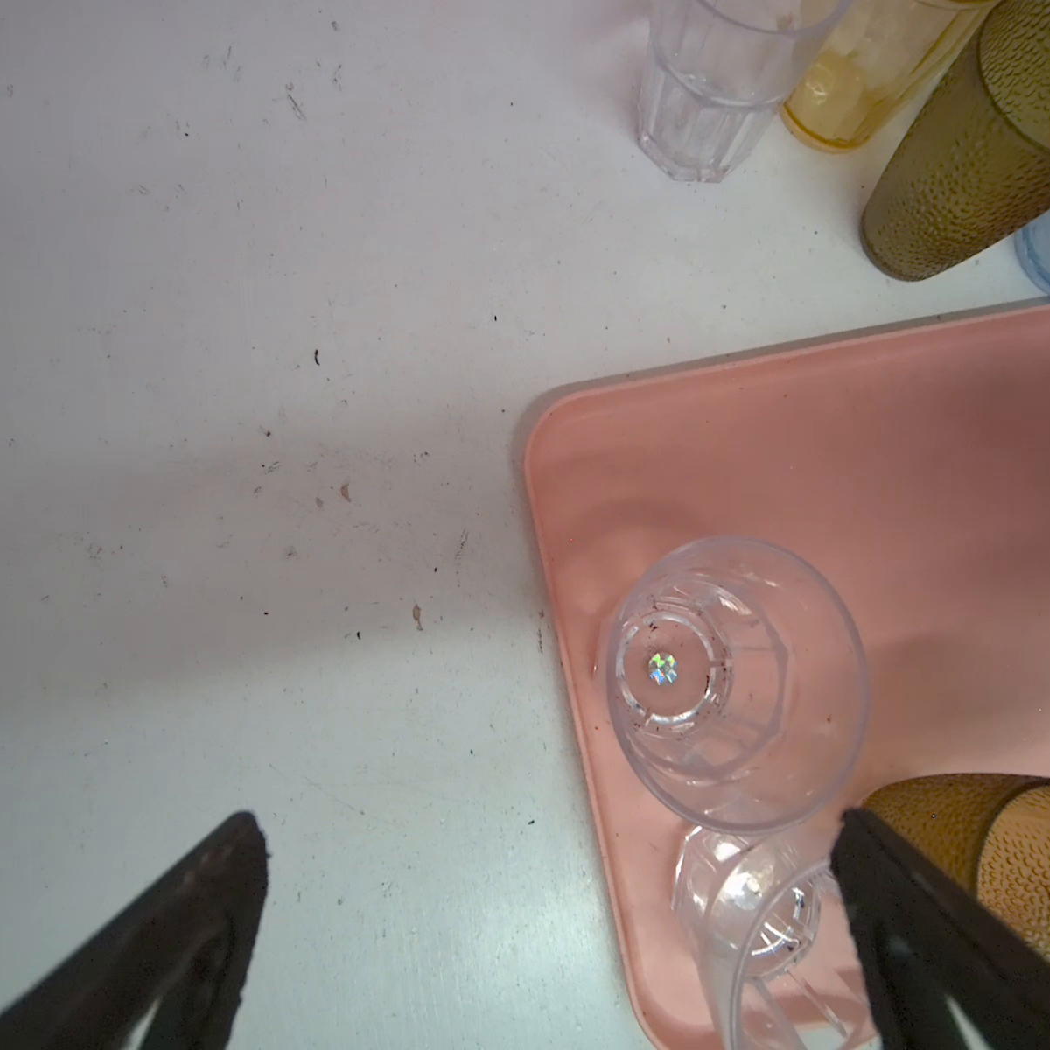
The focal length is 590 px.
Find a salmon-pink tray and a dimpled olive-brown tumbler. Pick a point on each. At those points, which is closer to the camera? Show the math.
Salmon-pink tray: at (1009, 472), depth ~ 30.0 cm
Dimpled olive-brown tumbler: at (1044, 103), depth ~ 24.9 cm
Compare the depths: 24.9 < 30.0
Closer: dimpled olive-brown tumbler
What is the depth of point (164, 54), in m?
0.307
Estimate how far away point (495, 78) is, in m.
0.323
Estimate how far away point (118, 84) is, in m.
0.301
